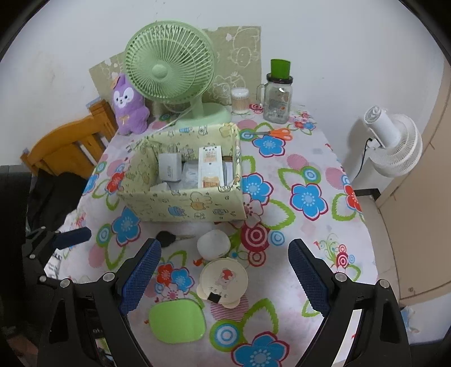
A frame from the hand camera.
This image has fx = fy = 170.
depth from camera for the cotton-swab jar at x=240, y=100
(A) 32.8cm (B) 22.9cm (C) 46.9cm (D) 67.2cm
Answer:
(C) 46.9cm
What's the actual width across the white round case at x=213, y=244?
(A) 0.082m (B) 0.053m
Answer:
(B) 0.053m
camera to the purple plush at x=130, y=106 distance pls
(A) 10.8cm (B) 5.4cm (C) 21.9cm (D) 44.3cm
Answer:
(D) 44.3cm
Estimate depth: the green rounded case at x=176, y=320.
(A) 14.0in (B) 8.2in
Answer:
(B) 8.2in
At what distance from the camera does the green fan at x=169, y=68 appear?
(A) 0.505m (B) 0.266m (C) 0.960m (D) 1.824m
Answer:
(B) 0.266m
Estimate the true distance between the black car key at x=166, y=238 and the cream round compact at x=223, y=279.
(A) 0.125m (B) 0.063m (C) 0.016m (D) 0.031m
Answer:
(A) 0.125m
